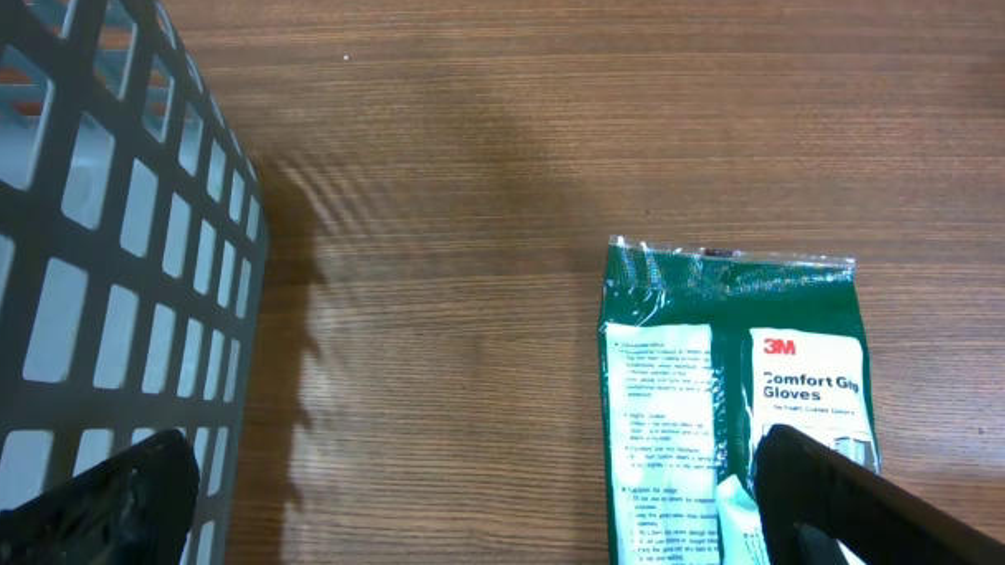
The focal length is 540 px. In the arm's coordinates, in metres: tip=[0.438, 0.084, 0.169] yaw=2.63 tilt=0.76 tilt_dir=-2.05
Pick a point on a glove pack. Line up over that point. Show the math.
Glove pack: pixel (733, 407)
Where the gripper would land: (484, 446)
Gap right in the image ≈ 0.121 m
Gap up in the image ≈ 0.020 m
Image right, in the arm's axes = (cos(yaw), sin(yaw)) = (cos(2.63), sin(2.63)) = (-0.872, 0.490)
Image up, in the arm's axes = (-sin(yaw), cos(yaw)) = (-0.490, -0.872)
Move = gap right × image right + gap up × image up = 0.121 × (-0.872, 0.490) + 0.020 × (-0.490, -0.872) = (-0.115, 0.042) m
Target = tip + move = (0.438, 0.084) + (-0.115, 0.042) = (0.323, 0.126) m
Distance to move = √((-0.115)² + 0.042²) = 0.122 m
Lined up before moving (within 0.02 m)? 0.122 ≥ 0.02, so no
